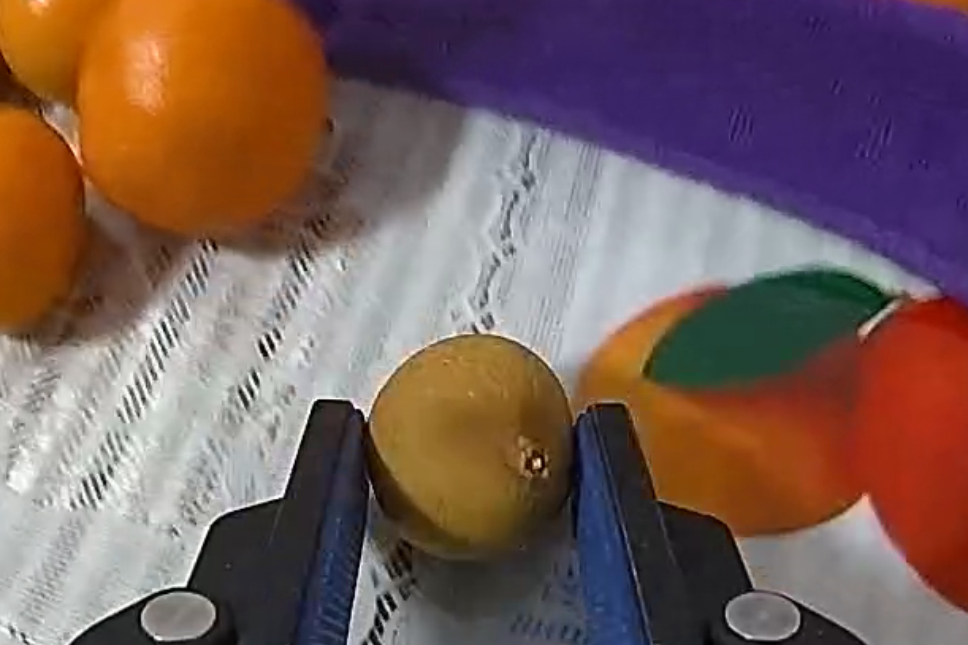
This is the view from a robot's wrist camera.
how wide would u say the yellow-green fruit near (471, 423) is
2.3 centimeters
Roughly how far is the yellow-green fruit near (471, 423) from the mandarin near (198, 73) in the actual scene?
6.3 centimeters
